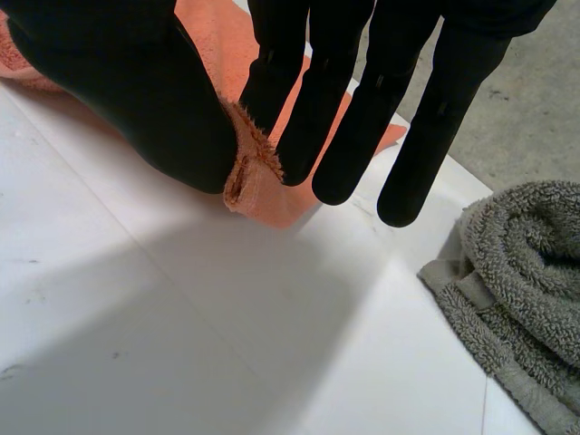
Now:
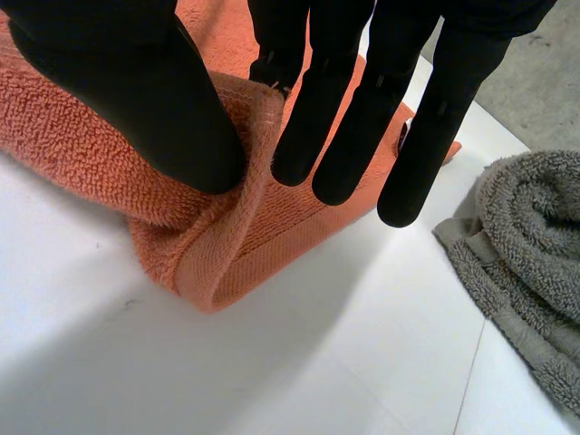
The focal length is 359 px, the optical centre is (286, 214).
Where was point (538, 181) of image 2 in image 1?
[530, 214]
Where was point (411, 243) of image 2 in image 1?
[396, 287]
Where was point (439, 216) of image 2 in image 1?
[422, 258]
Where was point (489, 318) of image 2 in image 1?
[492, 375]
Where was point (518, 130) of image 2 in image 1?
[487, 179]
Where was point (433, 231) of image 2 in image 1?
[418, 275]
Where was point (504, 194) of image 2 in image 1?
[495, 229]
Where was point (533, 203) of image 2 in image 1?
[527, 238]
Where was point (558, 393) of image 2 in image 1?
out of view
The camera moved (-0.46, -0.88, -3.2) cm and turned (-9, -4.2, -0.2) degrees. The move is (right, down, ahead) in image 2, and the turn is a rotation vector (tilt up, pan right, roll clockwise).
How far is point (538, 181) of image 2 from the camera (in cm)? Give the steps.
In image 1: (530, 214)
Lens distortion: small
Without the rotation = (530, 214) rotated by (9, 4.2, 0.2) degrees = (574, 156)
Shift in x = 574 - 538 = 36 px
Pixels from centre = 574 - 286 = 288 px
Depth = (focal length · move right - pixels from centre · move ahead) / shift = (359 · (-0.46) - 288 · (-3.2)) / 36 = (-165.14 - (-921.6)) / 36 = 756.46 / 36 = 21.0 cm
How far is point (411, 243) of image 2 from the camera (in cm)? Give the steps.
In image 1: (396, 287)
Lens distortion: small
Without the rotation = (396, 287) rotated by (9, 4.2, 0.2) degrees = (423, 231)
Shift in x = 423 - 411 = 12 px
Pixels from centre = 423 - 286 = 137 px
Depth = (focal length · move right - pixels from centre · move ahead) / shift = (359 · (-0.46) - 137 · (-3.2)) / 12 = (-165.14 - (-438.4)) / 12 = 273.26 / 12 = 22.8 cm
